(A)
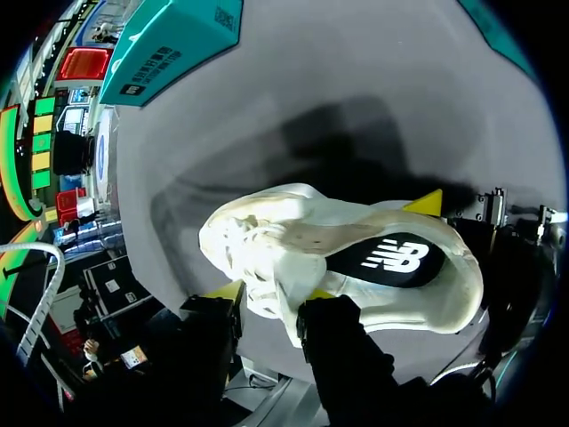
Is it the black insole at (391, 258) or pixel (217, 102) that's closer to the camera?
black insole at (391, 258)

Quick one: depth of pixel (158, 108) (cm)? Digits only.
31.9

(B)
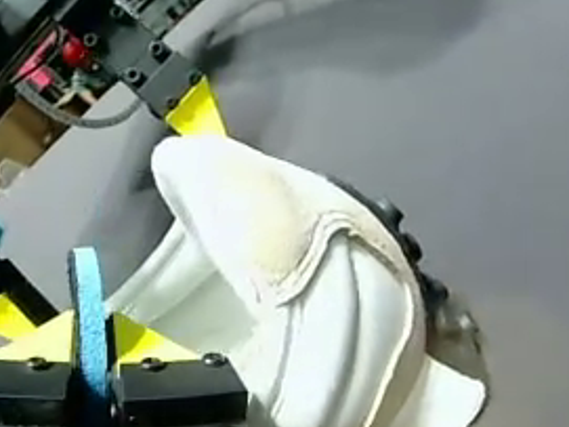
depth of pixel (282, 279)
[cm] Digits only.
8.7

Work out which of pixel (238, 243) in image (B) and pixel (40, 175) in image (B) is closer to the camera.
pixel (238, 243) in image (B)

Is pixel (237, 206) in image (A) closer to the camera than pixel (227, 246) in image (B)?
No.

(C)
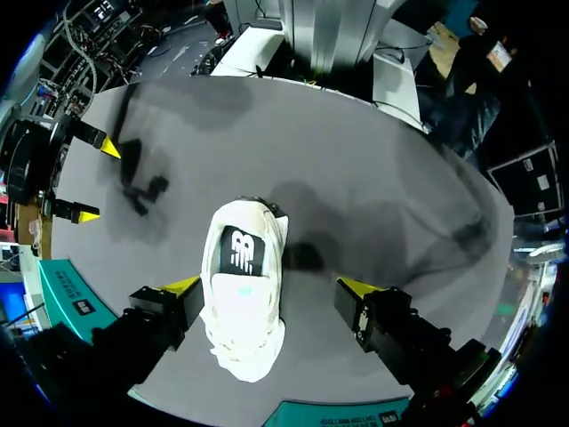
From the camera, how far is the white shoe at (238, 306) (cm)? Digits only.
19.0

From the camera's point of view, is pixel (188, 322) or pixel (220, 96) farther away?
pixel (220, 96)

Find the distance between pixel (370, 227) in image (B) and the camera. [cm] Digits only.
10.3

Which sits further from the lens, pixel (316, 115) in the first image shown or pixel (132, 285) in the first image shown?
pixel (132, 285) in the first image shown

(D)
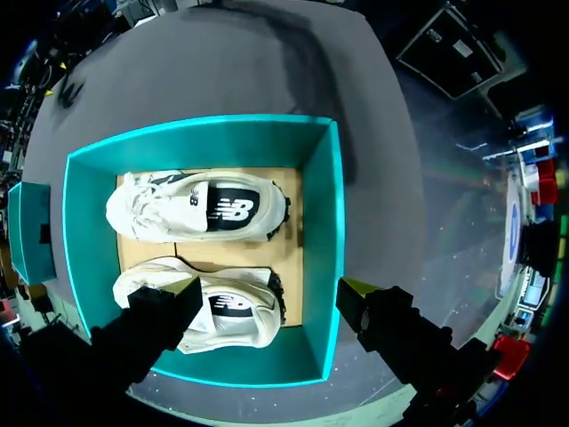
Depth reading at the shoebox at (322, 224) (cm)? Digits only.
20.4

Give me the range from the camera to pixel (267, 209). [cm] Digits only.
16.5

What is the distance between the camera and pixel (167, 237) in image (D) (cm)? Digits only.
19.1

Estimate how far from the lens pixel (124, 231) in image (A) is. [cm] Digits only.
56.8

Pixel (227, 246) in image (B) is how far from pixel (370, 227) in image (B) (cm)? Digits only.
3.5

